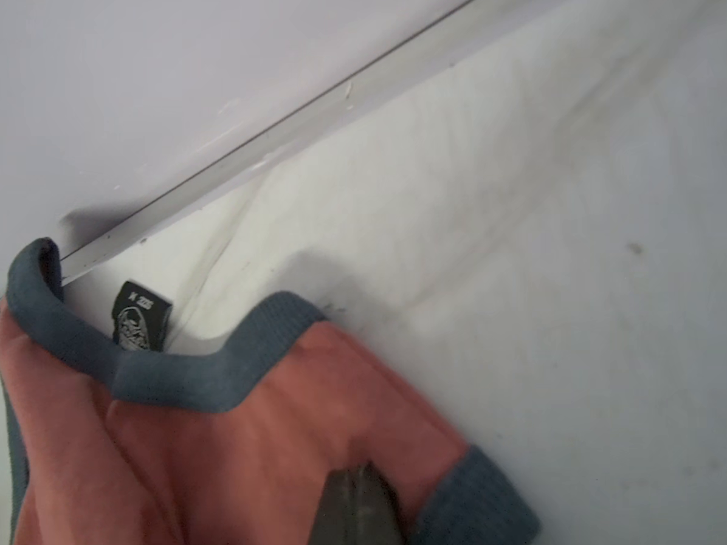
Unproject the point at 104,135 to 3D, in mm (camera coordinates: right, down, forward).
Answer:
(-101, -50, 154)

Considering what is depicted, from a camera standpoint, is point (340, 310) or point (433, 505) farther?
point (340, 310)

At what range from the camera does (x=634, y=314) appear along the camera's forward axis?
0.07m

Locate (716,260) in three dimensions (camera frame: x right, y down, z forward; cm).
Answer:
(5.7, -0.2, 6.8)

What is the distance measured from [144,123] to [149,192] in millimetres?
55

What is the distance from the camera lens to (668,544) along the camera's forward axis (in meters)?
0.07

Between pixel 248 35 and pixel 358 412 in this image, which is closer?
pixel 358 412

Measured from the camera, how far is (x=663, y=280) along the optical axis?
7.2cm

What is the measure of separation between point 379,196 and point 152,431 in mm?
100

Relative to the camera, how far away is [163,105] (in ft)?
0.47

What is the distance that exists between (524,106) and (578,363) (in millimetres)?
50

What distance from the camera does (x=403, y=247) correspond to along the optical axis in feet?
0.33

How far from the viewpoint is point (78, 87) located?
130 millimetres

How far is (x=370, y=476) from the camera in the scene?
9.0 centimetres

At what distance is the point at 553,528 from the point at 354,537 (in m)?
0.04

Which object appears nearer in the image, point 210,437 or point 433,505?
point 433,505

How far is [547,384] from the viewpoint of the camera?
81 mm

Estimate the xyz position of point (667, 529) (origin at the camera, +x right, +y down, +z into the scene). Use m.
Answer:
(0.049, 0.039, 0.069)

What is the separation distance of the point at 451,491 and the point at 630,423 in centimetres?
3.4

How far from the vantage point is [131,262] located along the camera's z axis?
0.17 m

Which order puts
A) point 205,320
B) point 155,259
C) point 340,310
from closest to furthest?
point 340,310, point 205,320, point 155,259

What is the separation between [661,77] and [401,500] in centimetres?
9.1

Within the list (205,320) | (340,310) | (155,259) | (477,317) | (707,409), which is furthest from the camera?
(155,259)
